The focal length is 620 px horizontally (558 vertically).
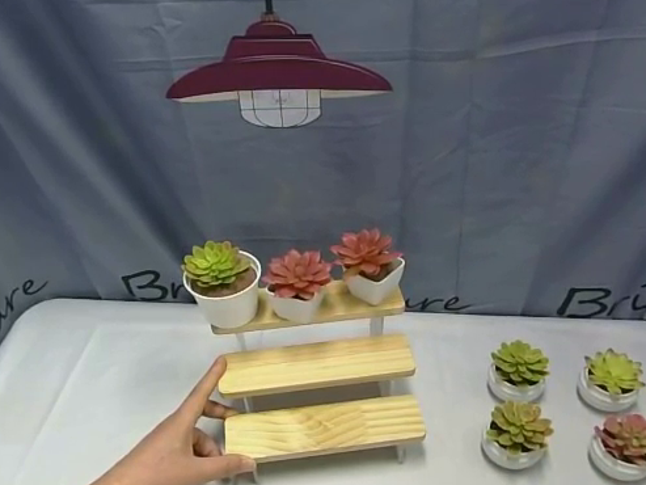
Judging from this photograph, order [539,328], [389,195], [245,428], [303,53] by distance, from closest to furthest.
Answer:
[303,53], [245,428], [389,195], [539,328]

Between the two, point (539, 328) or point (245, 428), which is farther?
point (539, 328)

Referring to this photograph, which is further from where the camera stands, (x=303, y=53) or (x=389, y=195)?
(x=389, y=195)

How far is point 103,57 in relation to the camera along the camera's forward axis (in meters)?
0.550

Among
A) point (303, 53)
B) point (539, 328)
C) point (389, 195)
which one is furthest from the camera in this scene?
point (539, 328)

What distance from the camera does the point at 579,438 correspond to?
642 millimetres

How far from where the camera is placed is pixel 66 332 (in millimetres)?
797

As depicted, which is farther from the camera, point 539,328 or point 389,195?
point 539,328

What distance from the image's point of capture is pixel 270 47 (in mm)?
543

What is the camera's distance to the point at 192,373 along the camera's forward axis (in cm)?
73.6

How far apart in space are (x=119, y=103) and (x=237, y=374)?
31.2 centimetres

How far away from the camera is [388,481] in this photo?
2.051ft

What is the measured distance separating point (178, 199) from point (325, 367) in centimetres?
25.8

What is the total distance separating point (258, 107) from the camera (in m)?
0.586

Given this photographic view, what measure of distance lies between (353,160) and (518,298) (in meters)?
0.311

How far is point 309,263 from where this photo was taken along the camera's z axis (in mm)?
589

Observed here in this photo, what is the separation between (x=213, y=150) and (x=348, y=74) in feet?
0.520

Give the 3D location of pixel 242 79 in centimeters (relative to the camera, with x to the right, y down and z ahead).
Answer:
(-7.3, -16.4, 56.2)

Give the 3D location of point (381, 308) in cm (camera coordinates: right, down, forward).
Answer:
(6.0, 7.4, 62.7)

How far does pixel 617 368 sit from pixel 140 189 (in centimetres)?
56.0

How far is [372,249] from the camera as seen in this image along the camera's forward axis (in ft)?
1.934

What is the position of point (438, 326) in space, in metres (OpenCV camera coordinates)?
(0.150, 0.121, 0.795)

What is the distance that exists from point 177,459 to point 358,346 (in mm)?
214
